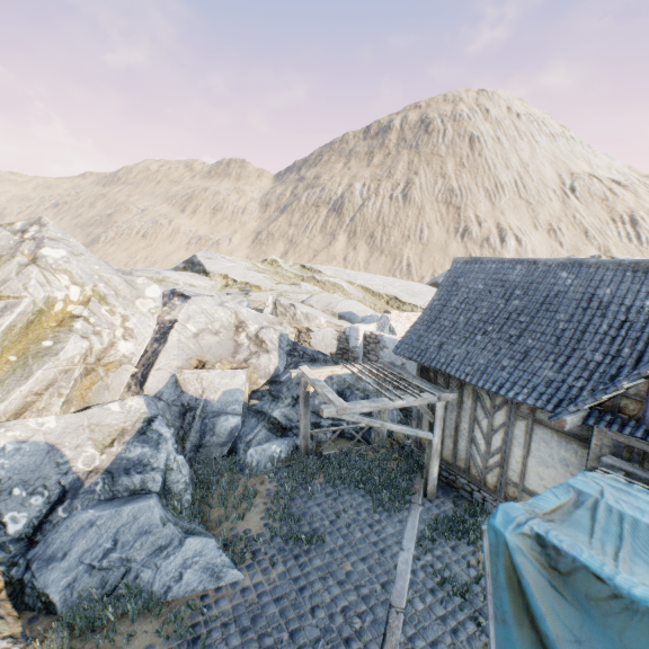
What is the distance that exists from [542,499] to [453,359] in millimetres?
4953

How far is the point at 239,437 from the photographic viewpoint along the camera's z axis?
39.3 ft

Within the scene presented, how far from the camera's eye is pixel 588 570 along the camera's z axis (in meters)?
3.93

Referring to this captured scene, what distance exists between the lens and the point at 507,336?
935 centimetres

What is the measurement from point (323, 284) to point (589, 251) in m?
51.8

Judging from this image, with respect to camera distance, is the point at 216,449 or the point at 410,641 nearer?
the point at 410,641

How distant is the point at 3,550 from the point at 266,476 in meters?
5.86

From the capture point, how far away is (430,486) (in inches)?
381

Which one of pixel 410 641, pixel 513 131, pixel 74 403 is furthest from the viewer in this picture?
pixel 513 131

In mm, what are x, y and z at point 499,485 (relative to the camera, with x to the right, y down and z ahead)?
(4422, 4071, 9100)

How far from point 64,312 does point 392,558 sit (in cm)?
1210

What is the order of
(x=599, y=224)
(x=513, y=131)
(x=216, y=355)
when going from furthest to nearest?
(x=513, y=131) → (x=599, y=224) → (x=216, y=355)

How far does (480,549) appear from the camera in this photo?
8.08 metres

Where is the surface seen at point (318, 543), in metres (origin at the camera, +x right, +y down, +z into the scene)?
(-0.15, 5.00, 8.10)

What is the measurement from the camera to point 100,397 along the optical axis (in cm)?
1127

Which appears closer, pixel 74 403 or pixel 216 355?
pixel 74 403

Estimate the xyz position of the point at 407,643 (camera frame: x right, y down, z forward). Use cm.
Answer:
(140, 542, 601)

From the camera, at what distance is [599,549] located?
4.31 m

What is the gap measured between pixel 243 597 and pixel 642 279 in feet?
34.4

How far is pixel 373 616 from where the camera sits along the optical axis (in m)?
6.46

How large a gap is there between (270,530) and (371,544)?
7.58 ft

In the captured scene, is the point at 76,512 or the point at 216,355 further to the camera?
the point at 216,355

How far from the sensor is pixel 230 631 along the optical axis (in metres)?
6.11
